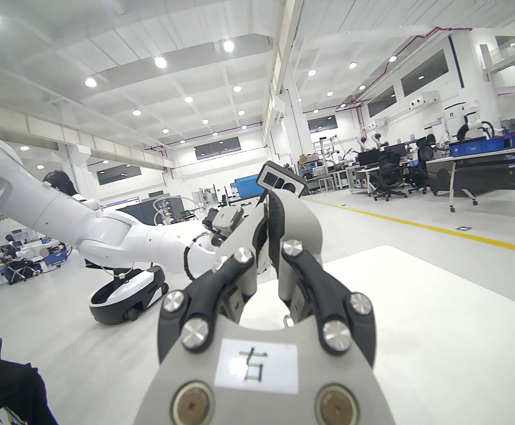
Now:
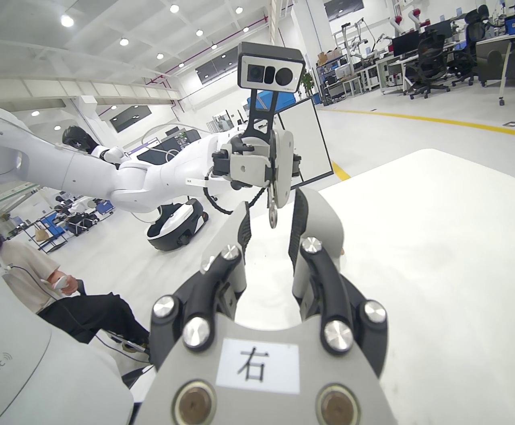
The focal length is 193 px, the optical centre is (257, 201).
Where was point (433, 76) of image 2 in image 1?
[392, 184]
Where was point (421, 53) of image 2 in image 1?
[381, 166]
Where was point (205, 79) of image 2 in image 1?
[200, 156]
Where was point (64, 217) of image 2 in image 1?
[8, 260]
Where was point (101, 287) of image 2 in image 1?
[20, 353]
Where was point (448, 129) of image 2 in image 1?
[408, 229]
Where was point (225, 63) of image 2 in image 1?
[221, 148]
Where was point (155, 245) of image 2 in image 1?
[96, 315]
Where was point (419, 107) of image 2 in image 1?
[382, 208]
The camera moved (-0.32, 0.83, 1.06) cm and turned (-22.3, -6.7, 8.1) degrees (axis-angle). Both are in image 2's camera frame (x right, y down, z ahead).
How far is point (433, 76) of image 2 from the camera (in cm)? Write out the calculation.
Match in image 1: (392, 184)
Lens distortion: too large to triangulate
Depth by eye ≈ 302.3 cm
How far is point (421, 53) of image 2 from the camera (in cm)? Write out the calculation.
Match in image 1: (381, 166)
Lens distortion: too large to triangulate
Depth by eye ≈ 300.4 cm
